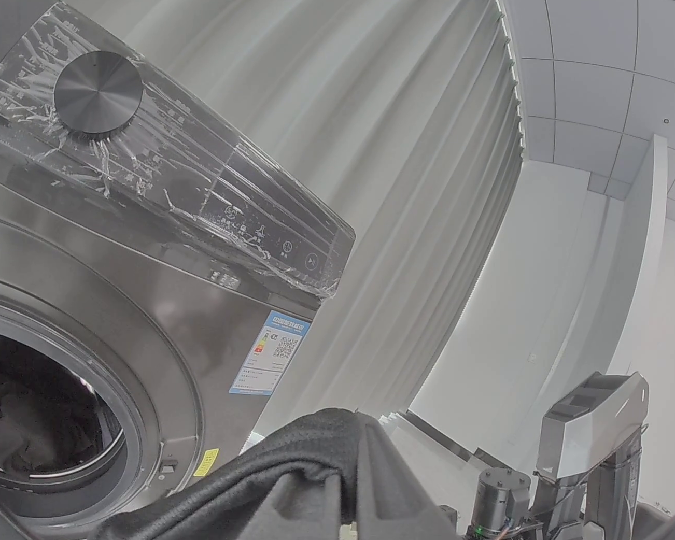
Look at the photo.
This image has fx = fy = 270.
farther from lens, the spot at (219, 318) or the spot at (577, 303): the spot at (577, 303)
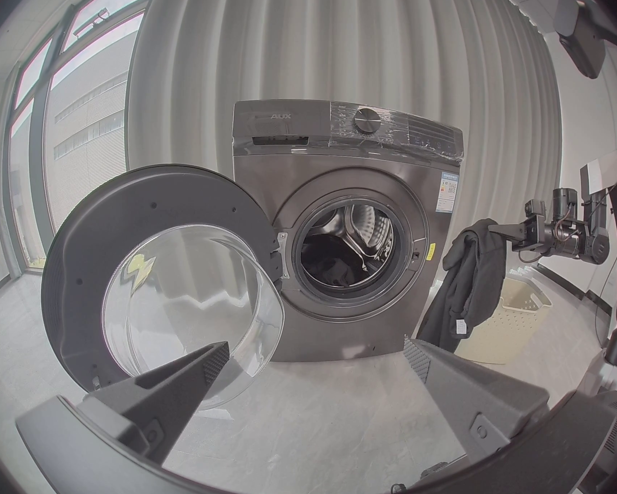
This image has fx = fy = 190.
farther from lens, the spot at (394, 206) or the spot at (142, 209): the spot at (394, 206)
